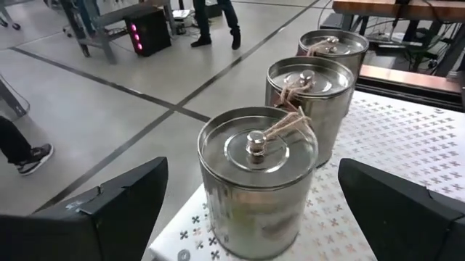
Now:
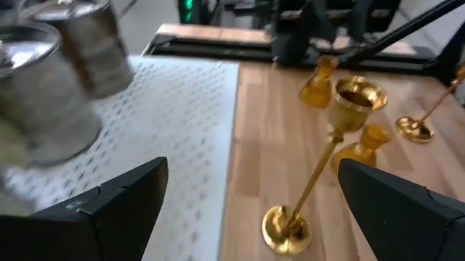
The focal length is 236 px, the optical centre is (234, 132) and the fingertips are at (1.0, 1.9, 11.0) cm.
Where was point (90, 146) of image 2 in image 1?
[326, 162]
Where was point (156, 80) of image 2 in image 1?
[371, 115]
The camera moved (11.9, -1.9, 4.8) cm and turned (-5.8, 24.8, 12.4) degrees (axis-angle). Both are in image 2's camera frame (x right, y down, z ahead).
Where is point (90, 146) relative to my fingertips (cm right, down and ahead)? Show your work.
Match in image 1: (326, 162)
Lens distortion: small
Corrected for the turn = (326, 162) rotated by (5.8, -24.8, -12.4) degrees = (221, 128)
Shift in x = 221 - 90 = 131 px
Pixels from centre = 221 - 234 = -13 px
Depth = (focal length * move right - pixels from centre * move ahead) / shift = (236 * 11.9 - (-13) * 4.8) / 131 = (2808.4 - (-62.4)) / 131 = 2870.8 / 131 = 21.9 cm
Right of the camera = (x - centre x) * depth / focal length = (90 - 234) * 21.9 / 236 = -13.4 cm
Down from the camera = (y - centre y) * depth / focal length = (146 - 132) * 21.9 / 236 = 1.3 cm
Offset = (right, down, depth) - fingertips = (-13.4, 1.3, 21.9) - (1.0, 1.9, 11.0) = (-14.4, -0.6, 10.9) cm
Would closing now pinch that exact spot? no
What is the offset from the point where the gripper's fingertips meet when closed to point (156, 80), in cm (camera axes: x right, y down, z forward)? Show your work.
Match in image 1: (371, 115)
Lens distortion: small
Corrected for the turn = (371, 115) rotated by (5.8, -24.8, -12.4) degrees = (250, 79)
Shift in x = 250 - 156 = 94 px
Pixels from centre = 250 - 234 = 16 px
Depth = (focal length * move right - pixels from centre * move ahead) / shift = (236 * 11.9 - 16 * 4.8) / 94 = (2808.4 - 76.8) / 94 = 2731.6 / 94 = 29.1 cm
Right of the camera = (x - centre x) * depth / focal length = (156 - 234) * 29.1 / 236 = -9.6 cm
Down from the camera = (y - centre y) * depth / focal length = (80 - 132) * 29.1 / 236 = -6.4 cm
Offset = (right, down, depth) - fingertips = (-9.6, -6.4, 29.1) - (1.0, 1.9, 11.0) = (-10.6, -8.3, 18.1) cm
Would closing now pinch that exact spot? no
